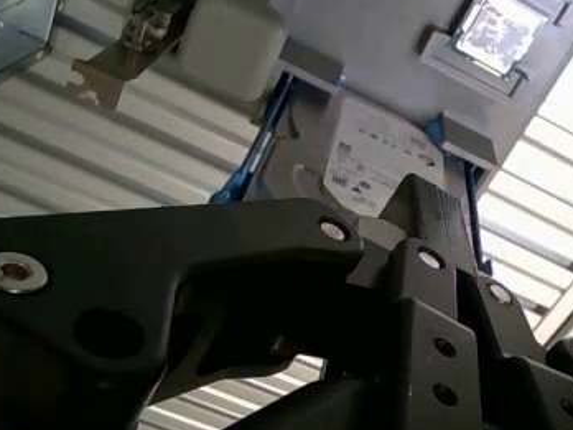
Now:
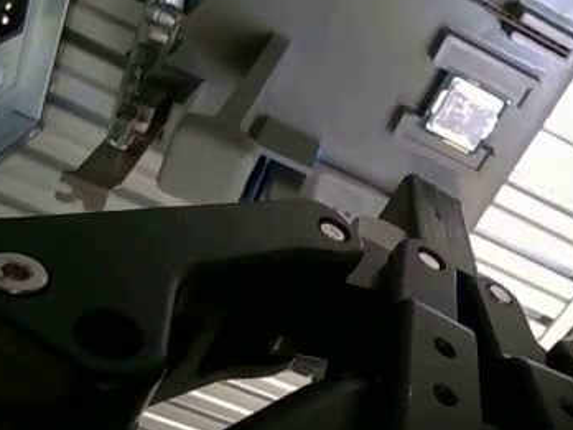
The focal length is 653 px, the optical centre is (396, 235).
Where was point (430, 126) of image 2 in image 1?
[461, 45]
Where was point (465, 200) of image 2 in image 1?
[494, 133]
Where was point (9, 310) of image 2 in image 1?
on the gripper
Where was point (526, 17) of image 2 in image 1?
out of view
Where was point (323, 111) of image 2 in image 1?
[347, 31]
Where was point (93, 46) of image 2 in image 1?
out of view
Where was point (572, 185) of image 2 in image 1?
out of view
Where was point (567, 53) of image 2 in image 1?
out of view
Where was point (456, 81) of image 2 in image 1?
out of view
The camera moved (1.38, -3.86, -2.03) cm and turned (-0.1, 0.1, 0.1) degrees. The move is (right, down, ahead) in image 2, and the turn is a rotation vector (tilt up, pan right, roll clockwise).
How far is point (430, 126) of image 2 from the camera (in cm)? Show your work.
Same point in image 1: (461, 45)
Lens distortion: small
With the camera's turn undone = (461, 45) rotated by (0.1, -0.1, -0.1) degrees = (460, 44)
Parallax in y = 44 - 126 = -82 px
Pixels from centre = 44 - 235 = -191 px
Depth = (focal length · move down - pixels from centre · move ahead) / parallax = (653 · (-3.86) - (-191) · (-2.03)) / (-82) = (-2520.58 - 387.73) / (-82) = -2908.31 / (-82) = 35.5 cm
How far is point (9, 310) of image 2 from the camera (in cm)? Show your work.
Same point in image 1: it moves with the camera, so can't triangulate
Estimated depth ≈ 6.5 cm
